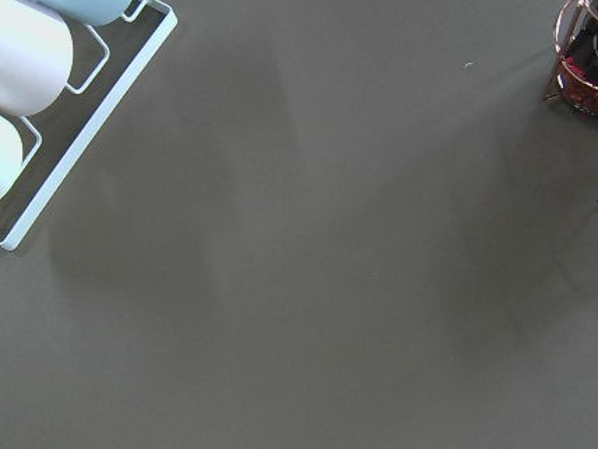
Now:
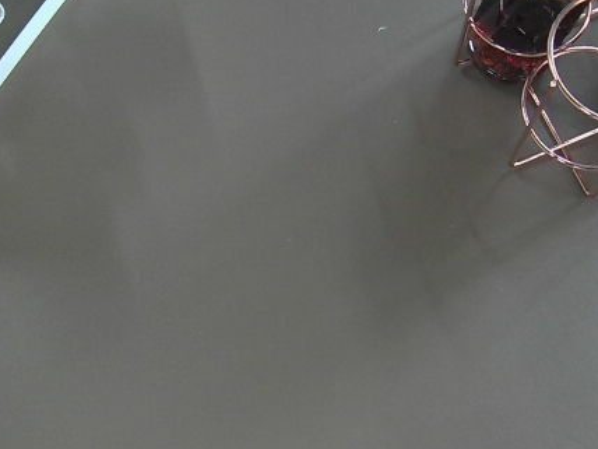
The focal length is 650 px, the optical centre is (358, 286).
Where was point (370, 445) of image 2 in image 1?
out of view
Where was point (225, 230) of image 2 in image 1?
[314, 262]
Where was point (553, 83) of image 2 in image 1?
out of view
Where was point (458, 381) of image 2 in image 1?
[545, 419]
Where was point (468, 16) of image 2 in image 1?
[560, 54]
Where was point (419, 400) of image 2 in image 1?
[505, 437]
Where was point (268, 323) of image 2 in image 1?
[355, 355]
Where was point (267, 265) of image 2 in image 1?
[354, 297]
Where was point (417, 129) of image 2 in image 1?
[503, 164]
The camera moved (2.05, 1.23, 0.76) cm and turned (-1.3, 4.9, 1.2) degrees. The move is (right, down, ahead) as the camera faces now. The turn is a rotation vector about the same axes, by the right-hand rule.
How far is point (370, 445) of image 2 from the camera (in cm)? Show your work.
In image 1: out of view, so can't triangulate
Estimated depth: about 41.2 cm
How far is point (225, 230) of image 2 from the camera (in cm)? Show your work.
In image 1: (314, 262)
Lens distortion: small
Corrected for the turn = (314, 262) rotated by (1.3, -4.9, -1.2) degrees = (257, 248)
Disparity in x = 257 - 225 = 32 px
Pixels from centre = 257 - 358 = -101 px
Depth = (focal length * move right - pixels from centre * move ahead) / disparity = (650 * 2.05 - (-101) * 0.76) / 32 = (1332.5 - (-76.76)) / 32 = 1409.26 / 32 = 44.0 cm
